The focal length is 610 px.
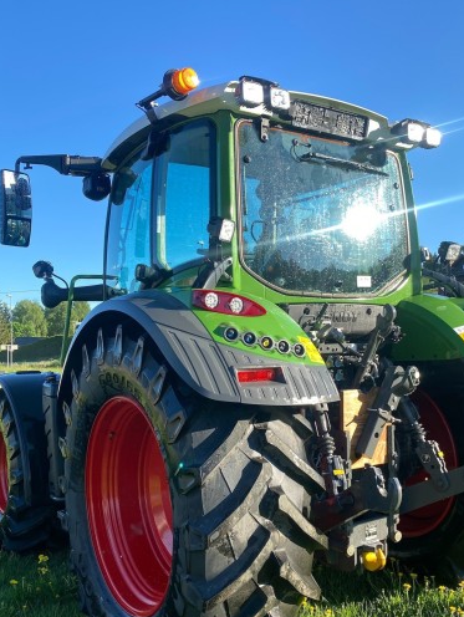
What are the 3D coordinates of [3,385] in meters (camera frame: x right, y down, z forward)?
(-1.68, 0.56, 4.51)

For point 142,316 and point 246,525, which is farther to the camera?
point 142,316

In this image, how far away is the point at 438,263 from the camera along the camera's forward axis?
3818mm

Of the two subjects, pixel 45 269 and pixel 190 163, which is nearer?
pixel 190 163

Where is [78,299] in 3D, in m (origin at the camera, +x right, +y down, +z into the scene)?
(-1.10, -0.06, 4.44)

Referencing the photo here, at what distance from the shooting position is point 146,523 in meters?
3.24

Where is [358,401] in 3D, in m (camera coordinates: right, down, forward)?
(0.57, 0.42, 2.68)

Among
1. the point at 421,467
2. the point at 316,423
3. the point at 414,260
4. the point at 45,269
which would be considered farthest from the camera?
the point at 45,269

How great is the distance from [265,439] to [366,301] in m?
1.38

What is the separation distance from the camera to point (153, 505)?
3.27 m

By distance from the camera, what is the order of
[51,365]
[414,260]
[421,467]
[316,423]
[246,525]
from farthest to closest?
[51,365]
[414,260]
[421,467]
[316,423]
[246,525]

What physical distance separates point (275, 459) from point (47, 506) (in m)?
2.53

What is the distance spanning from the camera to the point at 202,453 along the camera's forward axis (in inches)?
86.3

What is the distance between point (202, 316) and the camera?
246 centimetres

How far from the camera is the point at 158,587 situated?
2.97m

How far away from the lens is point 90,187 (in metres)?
4.18

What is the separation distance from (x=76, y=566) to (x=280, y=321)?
1647mm

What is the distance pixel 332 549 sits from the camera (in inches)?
95.9

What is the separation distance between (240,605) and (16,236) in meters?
2.75

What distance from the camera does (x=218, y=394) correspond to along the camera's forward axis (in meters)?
2.16

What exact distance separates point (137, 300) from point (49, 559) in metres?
2.42

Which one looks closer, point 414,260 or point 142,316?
point 142,316

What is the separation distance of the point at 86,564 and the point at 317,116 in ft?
8.46
